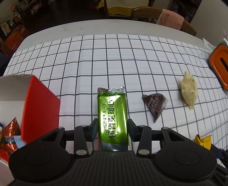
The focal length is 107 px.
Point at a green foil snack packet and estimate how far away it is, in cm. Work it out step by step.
Position in the image: (112, 113)
Opposite edges: (98, 119), (127, 118)
Size in pixels = sqrt((127 - 98)**2 + (119 - 118)**2) = 29 px
Actual size ~ 3.9 cm
Distance from the camera = focal length * actual size / size in pixels = 107 * 3.9 / 29 = 14.4 cm
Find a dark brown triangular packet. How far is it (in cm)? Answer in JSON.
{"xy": [154, 105], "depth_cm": 19.5}
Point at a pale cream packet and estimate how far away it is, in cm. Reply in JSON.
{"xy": [189, 90], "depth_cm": 19.5}
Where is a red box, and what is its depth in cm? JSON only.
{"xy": [40, 110], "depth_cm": 13.3}
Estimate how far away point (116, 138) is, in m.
0.129
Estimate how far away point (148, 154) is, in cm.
5.7
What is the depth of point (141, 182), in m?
0.036
